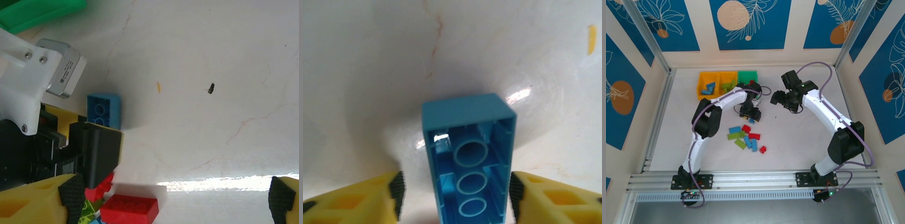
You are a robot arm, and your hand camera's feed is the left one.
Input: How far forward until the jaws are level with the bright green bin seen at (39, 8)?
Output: 19.2cm
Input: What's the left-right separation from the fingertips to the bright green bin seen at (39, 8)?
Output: left by 14.5cm
